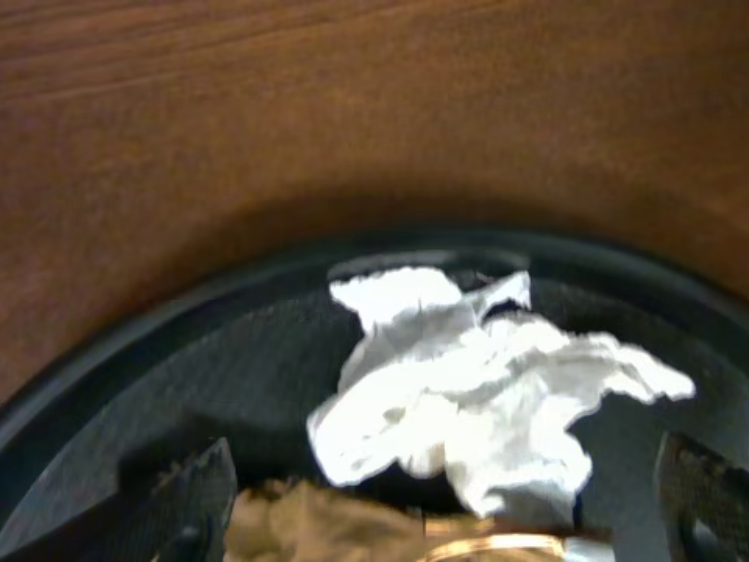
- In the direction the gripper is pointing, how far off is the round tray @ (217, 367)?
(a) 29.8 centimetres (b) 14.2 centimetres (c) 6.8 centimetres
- c
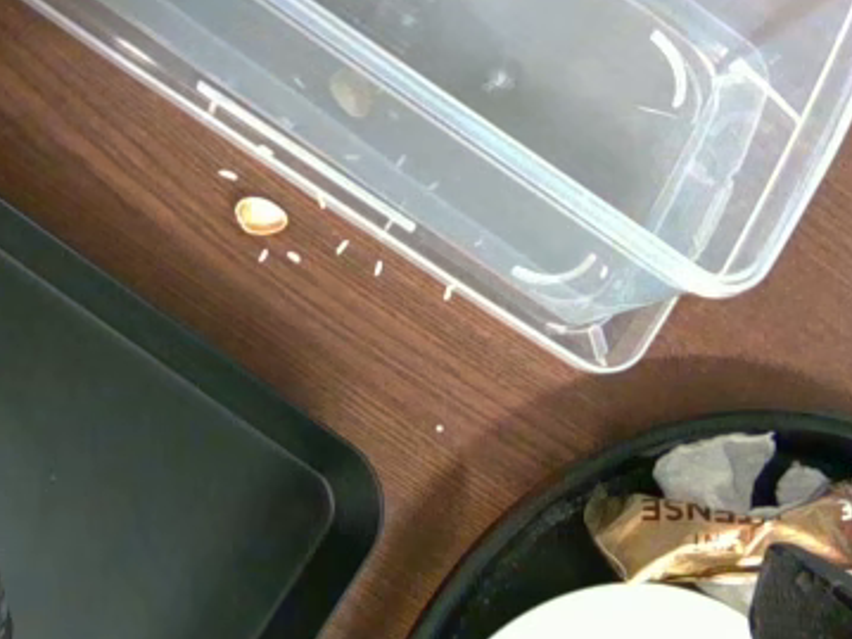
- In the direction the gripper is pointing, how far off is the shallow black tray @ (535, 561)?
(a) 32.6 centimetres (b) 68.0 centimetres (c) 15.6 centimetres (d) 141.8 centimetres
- c
